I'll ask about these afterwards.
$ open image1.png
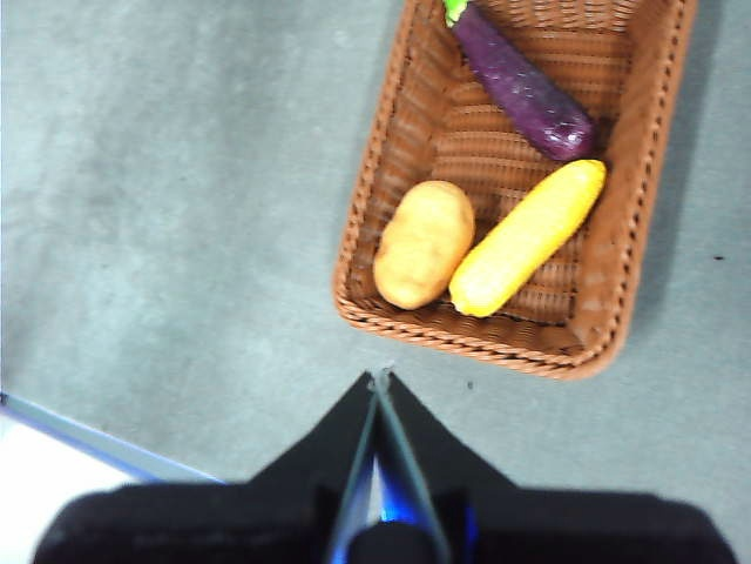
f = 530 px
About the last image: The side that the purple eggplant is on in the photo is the right.
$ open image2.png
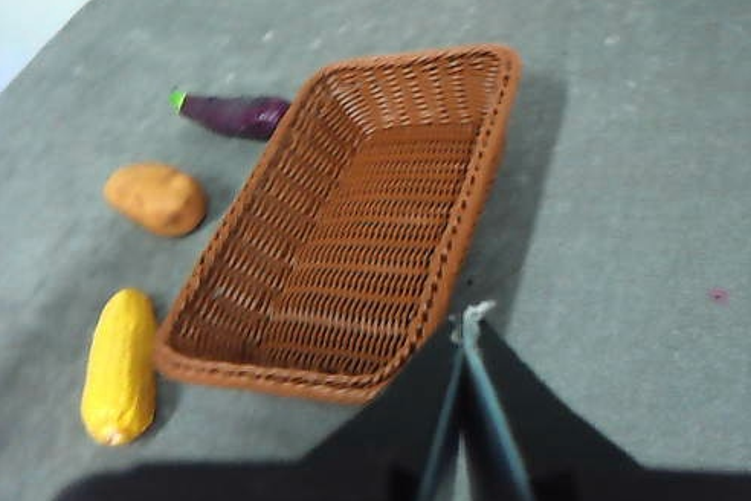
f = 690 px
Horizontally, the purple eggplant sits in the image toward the left.
